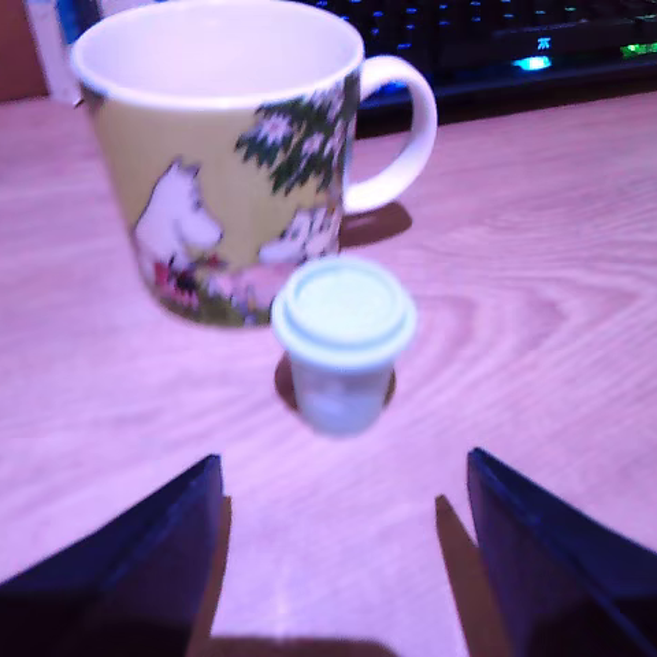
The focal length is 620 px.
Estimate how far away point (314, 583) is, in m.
0.143
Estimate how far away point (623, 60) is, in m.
0.326
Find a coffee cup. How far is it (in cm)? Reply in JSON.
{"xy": [233, 152], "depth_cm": 15.6}
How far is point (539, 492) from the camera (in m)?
0.106
